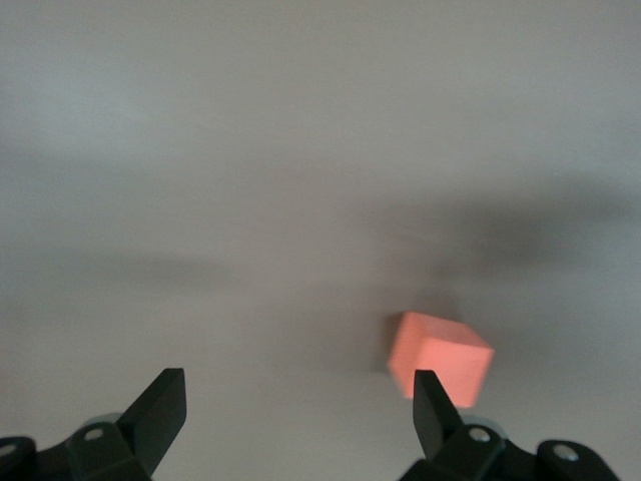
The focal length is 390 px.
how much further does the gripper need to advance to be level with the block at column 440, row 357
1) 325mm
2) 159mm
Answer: 2
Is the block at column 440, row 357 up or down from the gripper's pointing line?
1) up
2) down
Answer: 2
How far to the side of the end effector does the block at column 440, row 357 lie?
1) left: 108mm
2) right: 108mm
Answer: 2
